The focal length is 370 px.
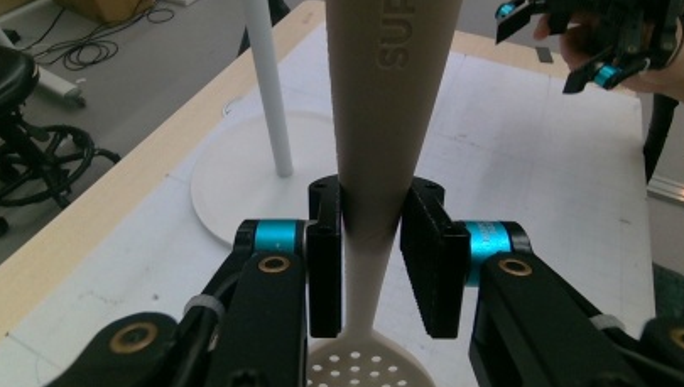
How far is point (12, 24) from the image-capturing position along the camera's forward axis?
1834 millimetres

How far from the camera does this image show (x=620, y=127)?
478mm

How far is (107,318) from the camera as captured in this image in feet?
1.050

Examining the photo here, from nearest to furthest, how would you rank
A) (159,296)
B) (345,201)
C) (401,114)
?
(401,114), (345,201), (159,296)

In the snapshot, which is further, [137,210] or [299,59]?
[299,59]

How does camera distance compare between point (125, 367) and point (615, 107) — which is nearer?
point (125, 367)

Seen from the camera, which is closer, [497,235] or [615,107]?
[497,235]

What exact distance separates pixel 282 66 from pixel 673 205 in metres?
1.337

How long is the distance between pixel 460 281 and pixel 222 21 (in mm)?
2109

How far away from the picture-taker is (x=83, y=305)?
0.327 m

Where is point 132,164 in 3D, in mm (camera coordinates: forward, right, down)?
(453, -262, -36)

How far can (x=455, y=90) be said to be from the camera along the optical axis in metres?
0.521

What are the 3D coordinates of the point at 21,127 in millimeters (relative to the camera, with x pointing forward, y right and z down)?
(959, -856, -176)

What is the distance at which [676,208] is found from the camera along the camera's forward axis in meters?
1.174

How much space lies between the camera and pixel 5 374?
0.960 ft

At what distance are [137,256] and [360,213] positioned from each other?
1.109ft

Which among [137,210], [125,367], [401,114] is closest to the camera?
[125,367]

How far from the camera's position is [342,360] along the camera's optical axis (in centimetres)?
18.8

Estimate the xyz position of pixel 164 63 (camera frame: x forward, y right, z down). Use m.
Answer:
(1.637, -0.803, -0.590)

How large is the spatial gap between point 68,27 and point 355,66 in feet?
7.790

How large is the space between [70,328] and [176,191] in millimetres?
159

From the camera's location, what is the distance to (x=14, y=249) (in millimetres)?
1067

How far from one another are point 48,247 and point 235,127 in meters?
0.235
